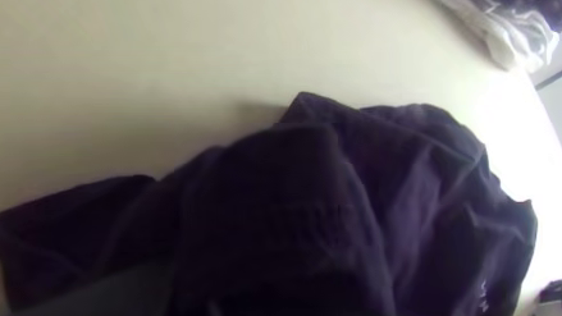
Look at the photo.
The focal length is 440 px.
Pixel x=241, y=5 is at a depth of 0.414 m.
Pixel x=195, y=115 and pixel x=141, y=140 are 0.051 m apart.
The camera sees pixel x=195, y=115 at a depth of 0.349 m.
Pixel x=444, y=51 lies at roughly 0.569 m from the camera.
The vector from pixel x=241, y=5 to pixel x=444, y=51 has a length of 0.308 m.
